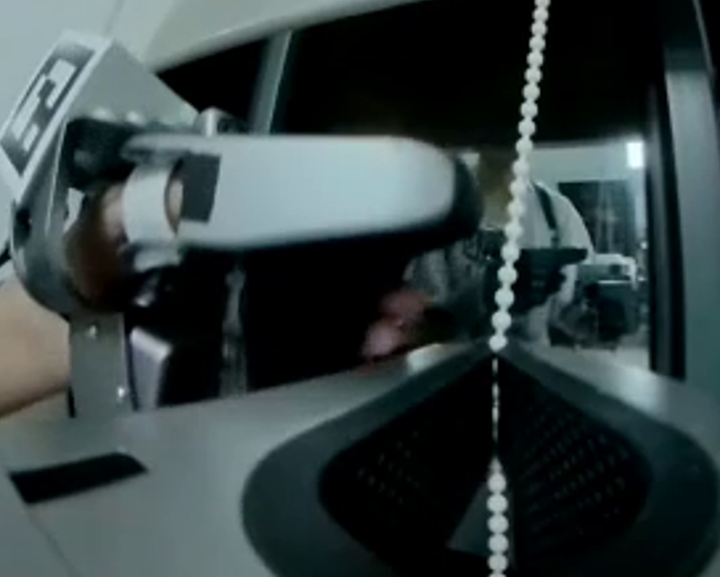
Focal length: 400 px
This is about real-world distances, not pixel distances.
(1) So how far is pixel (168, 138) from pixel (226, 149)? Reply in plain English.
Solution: Going straight from pixel (168, 138) to pixel (226, 149) covers 2.3 centimetres.
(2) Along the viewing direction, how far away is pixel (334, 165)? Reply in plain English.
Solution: The range from the camera to pixel (334, 165) is 10.2 centimetres.
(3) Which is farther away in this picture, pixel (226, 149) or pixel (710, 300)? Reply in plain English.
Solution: Of pixel (226, 149) and pixel (710, 300), the camera is farther from pixel (710, 300).
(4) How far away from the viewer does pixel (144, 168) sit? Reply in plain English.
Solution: Looking through the camera, pixel (144, 168) is about 12.1 centimetres away.
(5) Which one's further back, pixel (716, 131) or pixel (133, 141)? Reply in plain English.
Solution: Ranking pixel (716, 131) and pixel (133, 141) by depth, the farther comes out as pixel (716, 131).
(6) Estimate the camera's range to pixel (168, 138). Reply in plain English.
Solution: The photo places pixel (168, 138) at a depth of 11.5 centimetres.
